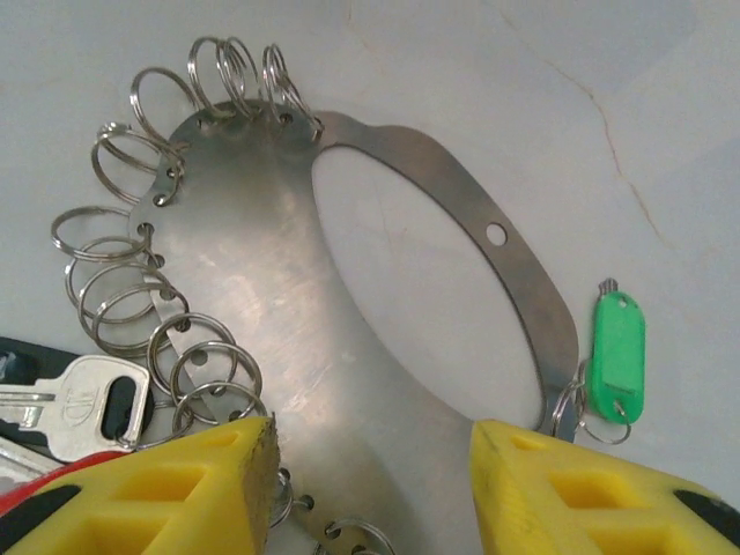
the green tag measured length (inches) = 2
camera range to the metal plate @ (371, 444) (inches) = 5
